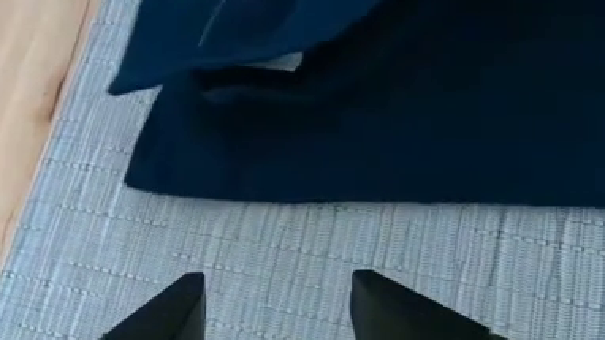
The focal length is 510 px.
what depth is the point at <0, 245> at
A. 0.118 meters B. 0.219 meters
B
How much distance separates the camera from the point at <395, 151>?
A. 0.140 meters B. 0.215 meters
B
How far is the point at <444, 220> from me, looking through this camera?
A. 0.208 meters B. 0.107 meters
A
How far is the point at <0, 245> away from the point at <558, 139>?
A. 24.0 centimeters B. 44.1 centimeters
A
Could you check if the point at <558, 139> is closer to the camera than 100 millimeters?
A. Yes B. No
B
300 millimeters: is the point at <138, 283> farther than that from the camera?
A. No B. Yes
A
